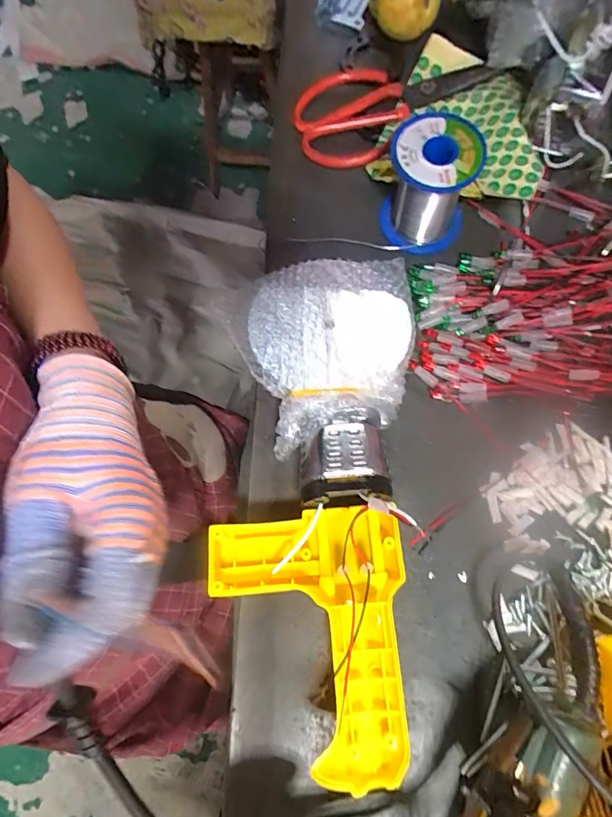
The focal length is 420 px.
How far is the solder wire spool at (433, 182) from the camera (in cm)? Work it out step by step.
Endpoints: (453, 113), (400, 250)
Actual size ≈ 11.1 cm
Apparent size = √((453 - 400)² + (250 - 113)²) = 147 px
Depth = focal length · actual size / apparent size = 420 · 11.1 / 147 = 31.7 cm
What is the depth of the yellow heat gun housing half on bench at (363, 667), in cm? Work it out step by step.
Endpoints: (354, 505), (354, 798)
Actual size ≈ 17.8 cm
Apparent size = 798 - 505 = 293 px
Depth = focal length · actual size / apparent size = 420 · 17.8 / 293 = 25.5 cm
